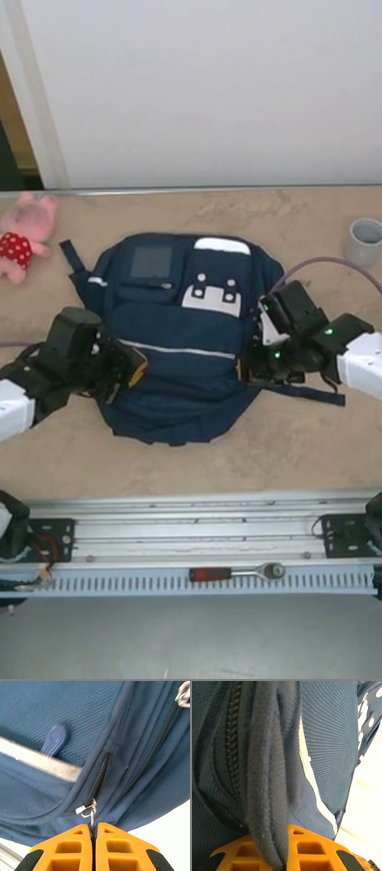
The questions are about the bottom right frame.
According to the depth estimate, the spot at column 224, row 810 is 0.07 m from the camera.
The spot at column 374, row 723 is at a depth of 0.30 m.
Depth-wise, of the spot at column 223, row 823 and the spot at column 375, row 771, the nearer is the spot at column 223, row 823.
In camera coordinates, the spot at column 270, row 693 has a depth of 0.05 m.
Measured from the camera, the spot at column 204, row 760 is 0.06 m away.
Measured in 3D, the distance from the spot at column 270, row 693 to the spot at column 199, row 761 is 0.04 m.
